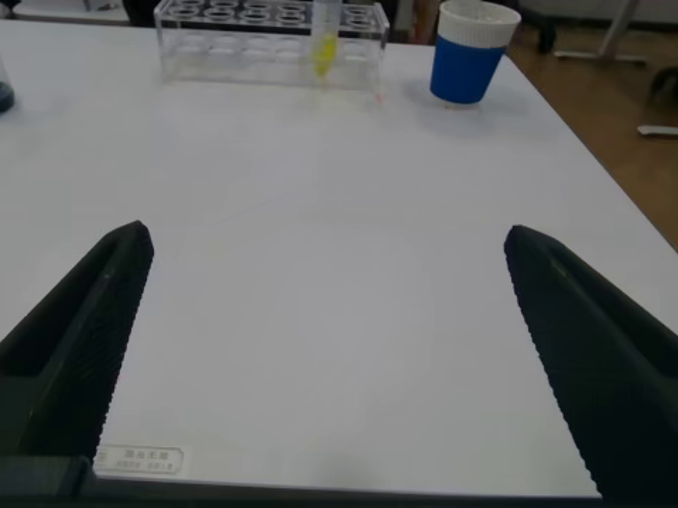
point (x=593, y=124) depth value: 223.0 cm.
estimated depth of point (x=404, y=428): 22.9 cm.
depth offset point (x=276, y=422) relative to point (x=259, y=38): -38.1 cm.
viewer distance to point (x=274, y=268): 30.0 cm.
